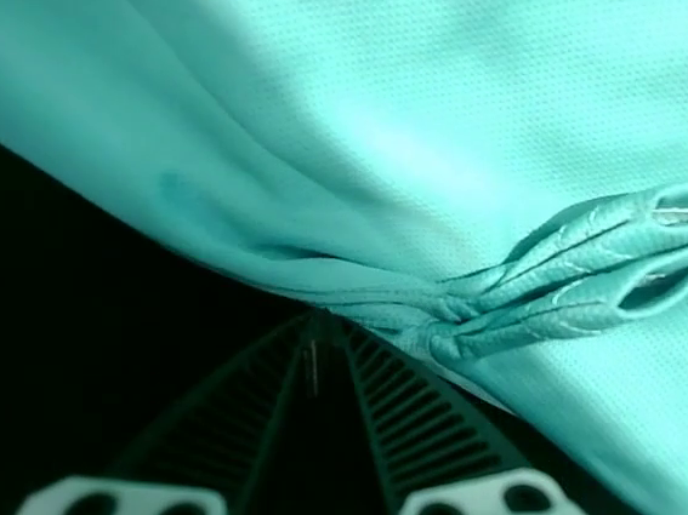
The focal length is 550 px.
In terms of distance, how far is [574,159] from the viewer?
125 mm

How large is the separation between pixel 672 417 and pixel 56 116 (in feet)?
0.55

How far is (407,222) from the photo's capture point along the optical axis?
0.13 metres

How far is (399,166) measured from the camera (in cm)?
12.2

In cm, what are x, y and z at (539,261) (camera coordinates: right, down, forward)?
(4.7, 0.1, 13.2)

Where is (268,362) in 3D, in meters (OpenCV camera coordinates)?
(-0.015, 0.021, 0.110)

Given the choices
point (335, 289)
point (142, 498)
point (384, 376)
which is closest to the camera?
point (142, 498)

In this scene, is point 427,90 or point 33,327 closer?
point 427,90

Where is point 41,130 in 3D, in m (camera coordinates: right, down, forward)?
(-0.072, -0.030, 0.131)

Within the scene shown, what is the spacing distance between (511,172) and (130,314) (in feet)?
0.36

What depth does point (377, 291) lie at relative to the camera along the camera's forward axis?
0.14 metres

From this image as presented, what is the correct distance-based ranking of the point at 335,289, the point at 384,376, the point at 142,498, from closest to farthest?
the point at 142,498
the point at 384,376
the point at 335,289

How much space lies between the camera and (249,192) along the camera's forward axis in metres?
0.13

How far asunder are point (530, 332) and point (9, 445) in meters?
0.17

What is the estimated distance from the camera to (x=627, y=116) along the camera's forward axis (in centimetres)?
12.0

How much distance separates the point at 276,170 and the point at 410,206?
3.3 cm

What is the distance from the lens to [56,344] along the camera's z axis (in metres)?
0.17

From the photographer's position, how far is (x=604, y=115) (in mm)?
120

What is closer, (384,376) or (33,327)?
(384,376)

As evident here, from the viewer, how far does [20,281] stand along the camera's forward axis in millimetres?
156

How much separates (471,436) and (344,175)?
0.06 meters

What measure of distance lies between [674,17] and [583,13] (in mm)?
19

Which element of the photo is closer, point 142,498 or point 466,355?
point 142,498
